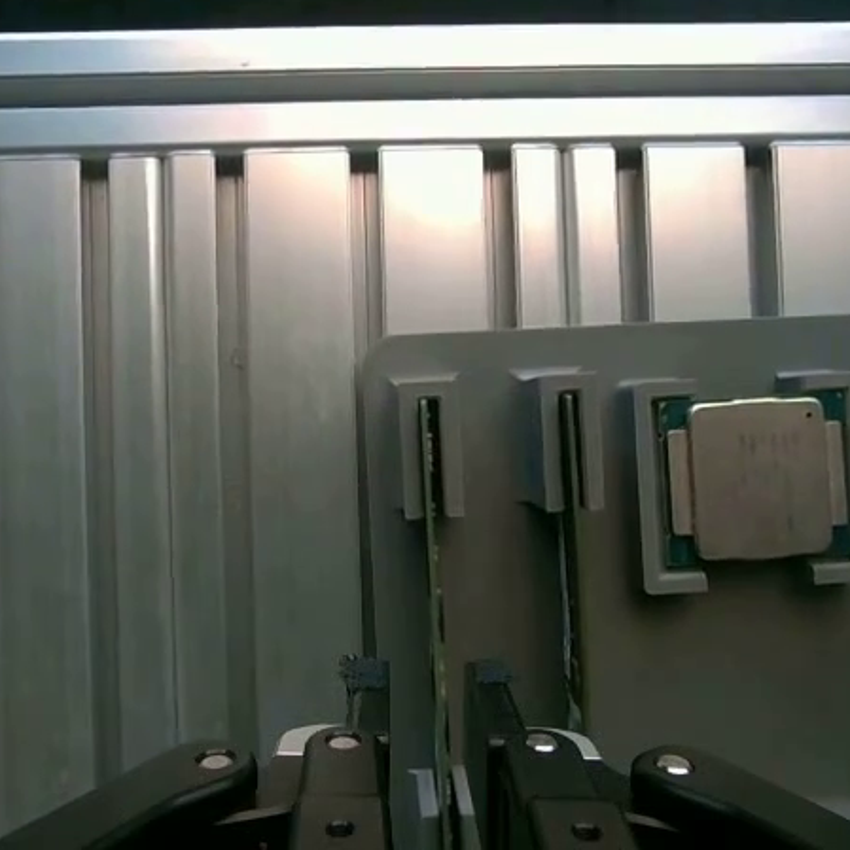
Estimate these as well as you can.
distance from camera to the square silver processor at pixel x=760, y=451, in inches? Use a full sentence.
The camera is separated from the square silver processor at pixel x=760, y=451 by 7.9 in.
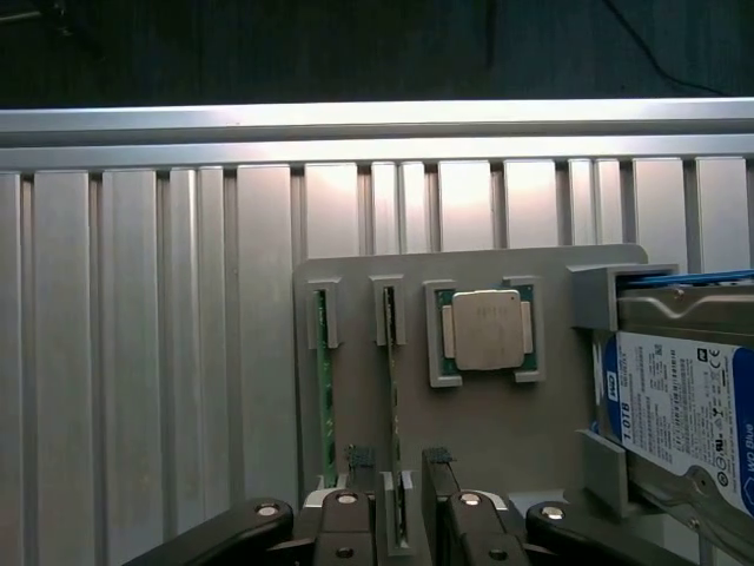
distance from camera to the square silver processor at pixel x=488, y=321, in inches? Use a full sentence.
The camera is separated from the square silver processor at pixel x=488, y=321 by 10.0 in.
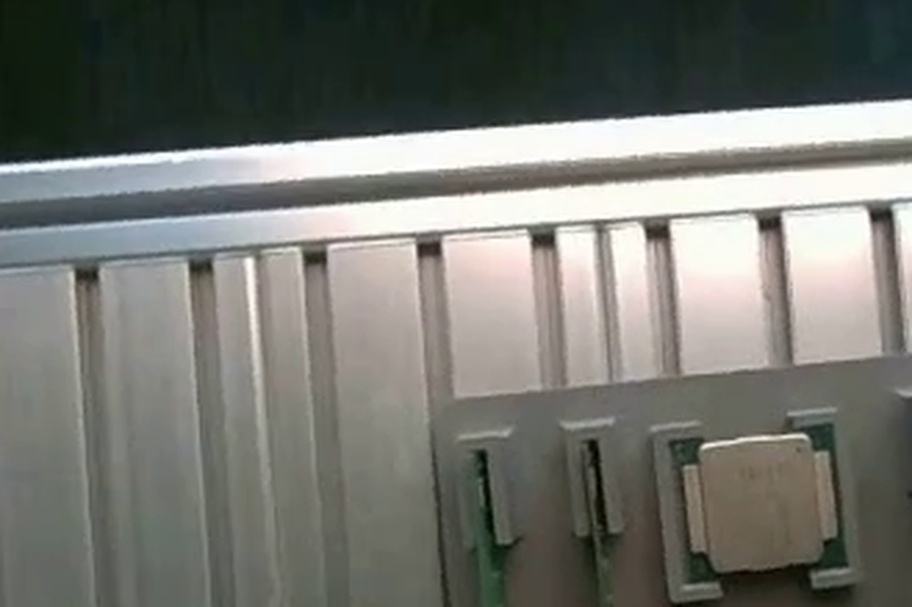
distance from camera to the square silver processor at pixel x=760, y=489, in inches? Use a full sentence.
The camera is separated from the square silver processor at pixel x=760, y=489 by 14.2 in.
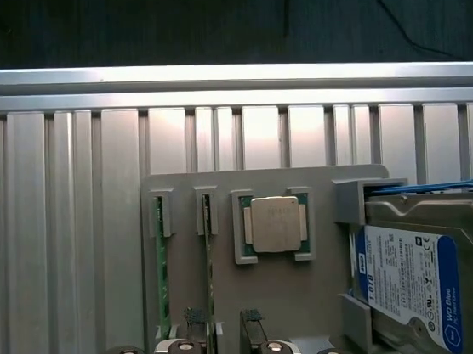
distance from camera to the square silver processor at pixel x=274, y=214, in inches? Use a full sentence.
The camera is separated from the square silver processor at pixel x=274, y=214 by 10.3 in.
